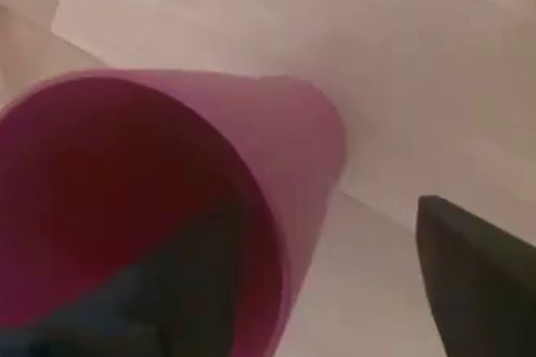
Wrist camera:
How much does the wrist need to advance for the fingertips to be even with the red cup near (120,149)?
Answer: around 4.3 cm
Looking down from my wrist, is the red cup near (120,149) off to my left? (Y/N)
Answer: Y
